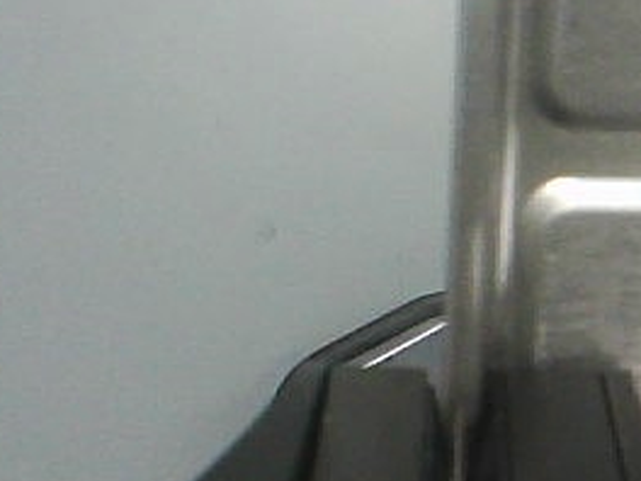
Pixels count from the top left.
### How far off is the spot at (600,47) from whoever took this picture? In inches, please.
4.7 in

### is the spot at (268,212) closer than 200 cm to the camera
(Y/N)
Y

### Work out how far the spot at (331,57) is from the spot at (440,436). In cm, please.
90.8 cm

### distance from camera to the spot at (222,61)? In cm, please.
96.4 cm

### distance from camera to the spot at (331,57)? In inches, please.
39.4 in

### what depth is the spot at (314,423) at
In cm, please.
10.5 cm

